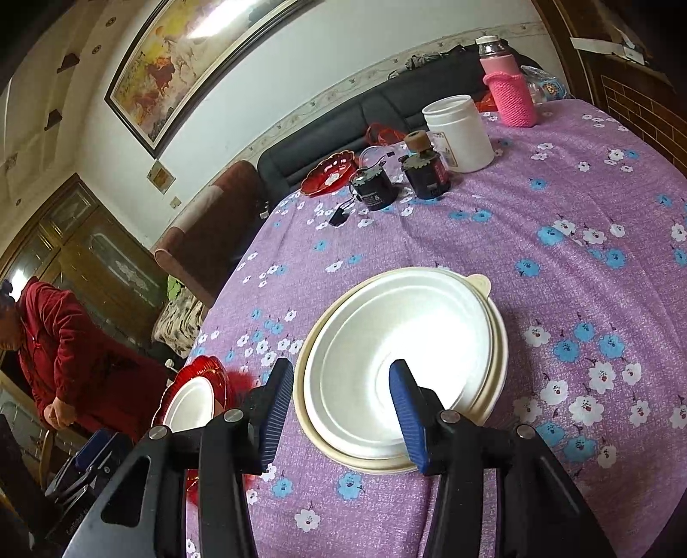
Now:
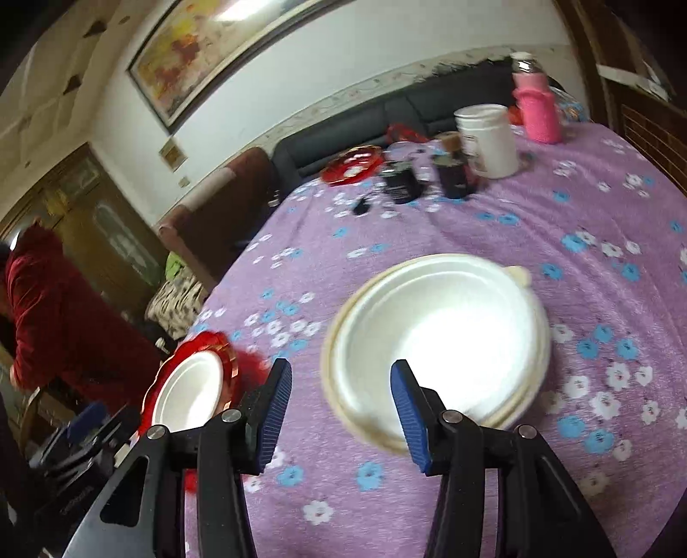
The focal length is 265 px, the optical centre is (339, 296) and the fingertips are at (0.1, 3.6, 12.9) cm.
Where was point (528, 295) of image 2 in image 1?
[487, 306]
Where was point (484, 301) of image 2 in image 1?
[444, 315]
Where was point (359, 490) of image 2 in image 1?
[341, 499]
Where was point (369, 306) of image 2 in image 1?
[337, 325]
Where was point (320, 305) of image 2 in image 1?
[303, 322]
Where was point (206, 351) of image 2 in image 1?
[202, 376]
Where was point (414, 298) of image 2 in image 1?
[379, 313]
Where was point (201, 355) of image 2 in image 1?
[198, 380]
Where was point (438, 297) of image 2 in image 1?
[402, 311]
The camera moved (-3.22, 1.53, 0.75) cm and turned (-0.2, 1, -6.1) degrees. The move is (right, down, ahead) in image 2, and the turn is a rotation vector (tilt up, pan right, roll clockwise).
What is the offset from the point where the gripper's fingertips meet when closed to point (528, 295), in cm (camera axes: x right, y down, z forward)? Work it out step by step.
Match in image 1: (487, 306)
Lens distortion: too large to triangulate
Estimated depth ≈ 13.2 cm
Right of the camera ≈ 11.6 cm
Down from the camera ≈ 0.0 cm
From the fingertips = (right, down, depth) − fingertips = (11.6, 0.0, 13.2) − (0.1, 3.6, 12.9) = (11.5, -3.6, 0.3) cm
If I closed now, would that point be between the fingertips? no
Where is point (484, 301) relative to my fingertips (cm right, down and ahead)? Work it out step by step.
Match in image 1: (444, 315)
Lens distortion: too large to triangulate
Estimated depth ≈ 16.3 cm
Right of the camera ≈ 10.0 cm
Down from the camera ≈ 0.4 cm
From the fingertips = (right, down, depth) − fingertips = (10.0, 0.4, 16.3) − (0.1, 3.6, 12.9) = (9.9, -3.2, 3.4) cm
If I closed now, would that point be between the fingertips? no
